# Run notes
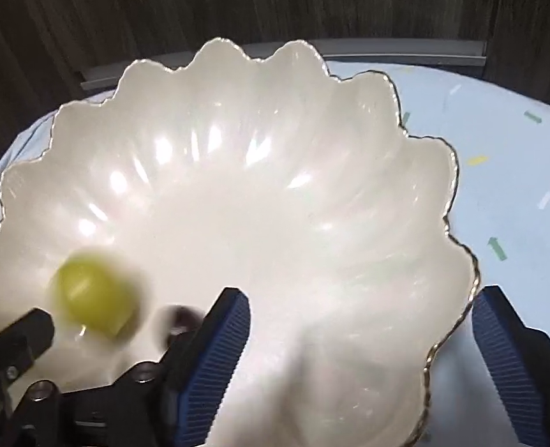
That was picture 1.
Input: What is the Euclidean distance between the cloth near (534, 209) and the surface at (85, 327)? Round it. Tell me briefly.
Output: My estimate is 27 cm.
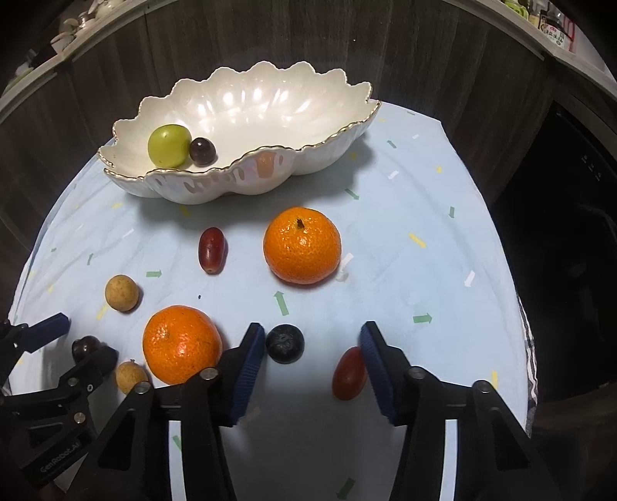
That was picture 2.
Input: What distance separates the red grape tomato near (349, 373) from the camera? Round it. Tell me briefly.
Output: The camera is 11 cm from the red grape tomato near (349, 373).
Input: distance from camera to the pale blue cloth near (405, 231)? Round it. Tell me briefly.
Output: I'd say 17 cm.
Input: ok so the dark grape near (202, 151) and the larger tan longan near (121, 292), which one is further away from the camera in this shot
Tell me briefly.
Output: The dark grape is farther.
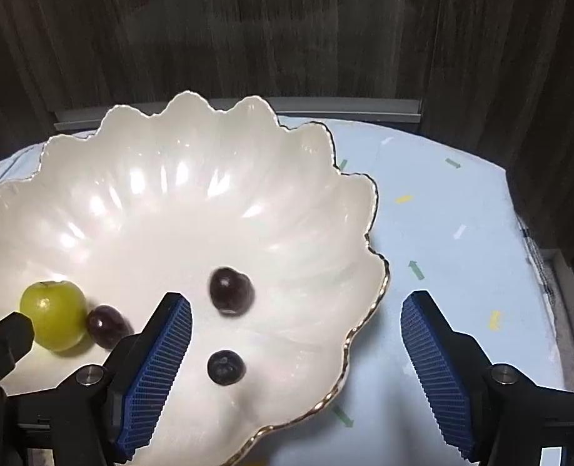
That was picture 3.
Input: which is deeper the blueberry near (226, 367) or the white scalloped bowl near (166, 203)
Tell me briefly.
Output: I'd go with the white scalloped bowl.
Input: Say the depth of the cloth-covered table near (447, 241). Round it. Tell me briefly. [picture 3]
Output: It's 26 cm away.
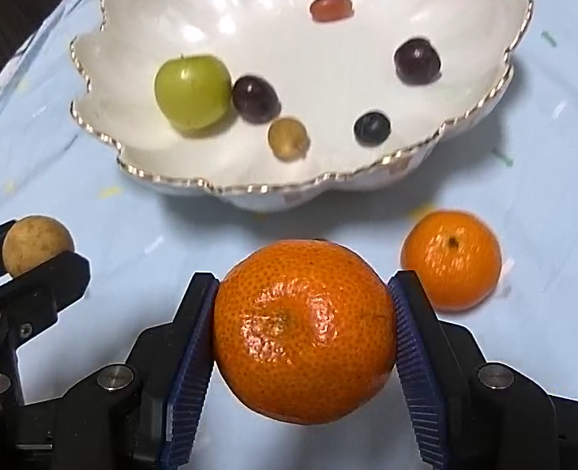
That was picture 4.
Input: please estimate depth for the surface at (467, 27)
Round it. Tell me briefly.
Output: It's 27 cm away.
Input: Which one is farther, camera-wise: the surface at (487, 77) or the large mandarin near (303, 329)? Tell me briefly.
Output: The surface at (487, 77), it's more distant.
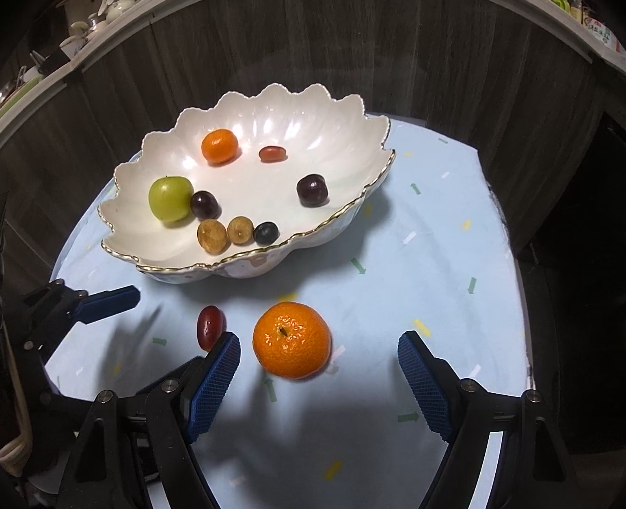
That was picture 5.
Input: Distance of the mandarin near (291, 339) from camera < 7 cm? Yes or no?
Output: no
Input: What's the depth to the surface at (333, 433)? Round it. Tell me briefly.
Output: 12 cm.
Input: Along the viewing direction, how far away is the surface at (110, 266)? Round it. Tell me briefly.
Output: It's roughly 21 cm from the lens.
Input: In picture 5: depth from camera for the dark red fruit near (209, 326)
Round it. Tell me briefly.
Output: It's about 16 cm away.
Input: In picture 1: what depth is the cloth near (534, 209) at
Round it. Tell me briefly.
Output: The camera is 20 cm from the cloth near (534, 209).
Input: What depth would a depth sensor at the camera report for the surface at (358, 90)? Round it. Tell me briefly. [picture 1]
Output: The depth is 21 cm.
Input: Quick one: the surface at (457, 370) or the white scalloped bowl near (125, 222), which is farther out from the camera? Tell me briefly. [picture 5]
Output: The more distant is the white scalloped bowl near (125, 222).
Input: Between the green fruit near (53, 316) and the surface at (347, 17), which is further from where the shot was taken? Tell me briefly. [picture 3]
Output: The surface at (347, 17) is the more distant one.
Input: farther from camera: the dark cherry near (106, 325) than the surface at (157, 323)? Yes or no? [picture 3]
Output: yes
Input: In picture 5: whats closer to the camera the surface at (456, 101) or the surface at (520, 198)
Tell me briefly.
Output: The nearer one is the surface at (456, 101).
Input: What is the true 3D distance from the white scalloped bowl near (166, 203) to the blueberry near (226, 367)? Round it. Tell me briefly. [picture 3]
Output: Just about 15 cm.
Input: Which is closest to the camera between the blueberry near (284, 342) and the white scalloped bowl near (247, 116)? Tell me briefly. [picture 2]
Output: The blueberry is closest.
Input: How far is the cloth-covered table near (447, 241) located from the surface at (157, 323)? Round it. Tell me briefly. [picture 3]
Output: I get 23 cm.
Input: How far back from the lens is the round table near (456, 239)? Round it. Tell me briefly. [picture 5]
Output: Estimated at 19 cm.
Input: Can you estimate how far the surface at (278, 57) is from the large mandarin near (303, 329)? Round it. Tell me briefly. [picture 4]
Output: Straight line: 26 cm.
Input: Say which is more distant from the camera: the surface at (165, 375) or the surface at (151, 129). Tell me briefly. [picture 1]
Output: The surface at (151, 129), I'd say.
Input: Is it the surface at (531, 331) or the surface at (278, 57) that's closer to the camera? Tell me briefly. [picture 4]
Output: Closer: the surface at (531, 331)
